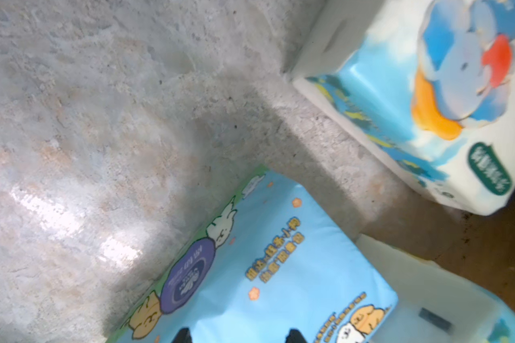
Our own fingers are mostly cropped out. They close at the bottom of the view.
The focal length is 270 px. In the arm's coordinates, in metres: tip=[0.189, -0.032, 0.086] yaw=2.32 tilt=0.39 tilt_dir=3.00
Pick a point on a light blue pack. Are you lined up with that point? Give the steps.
Light blue pack: pixel (269, 272)
Going straight down, the gripper lands at: (223, 299)
Error right in the picture ≈ 0.020 m
Error up in the picture ≈ 0.009 m
Picture right, in the arm's axes = (cos(yaw), sin(yaw)) = (cos(2.32), sin(2.32)) = (-0.681, 0.732)
Picture up, in the arm's axes = (-sin(yaw), cos(yaw)) = (-0.732, -0.681)
Move = error right × picture right + error up × picture up = 0.020 × (-0.681, 0.732) + 0.009 × (-0.732, -0.681) = (-0.020, 0.009) m
Goal = tip + move = (0.189, -0.032) + (-0.020, 0.009) = (0.169, -0.023) m
Distance to move = √((-0.020)² + 0.009²) = 0.022 m
Lined up (within 0.02 m)? 0.022 ≥ 0.02, so no
